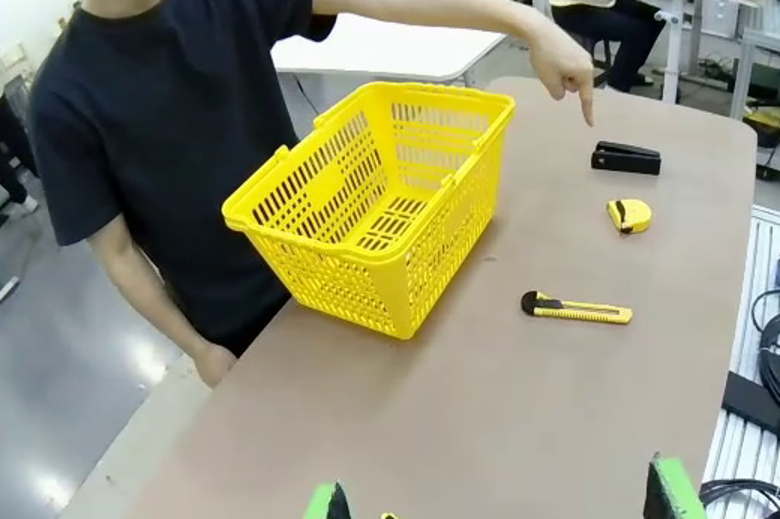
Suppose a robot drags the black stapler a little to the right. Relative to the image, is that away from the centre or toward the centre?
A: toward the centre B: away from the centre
B
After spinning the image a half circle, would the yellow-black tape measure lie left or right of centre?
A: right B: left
B
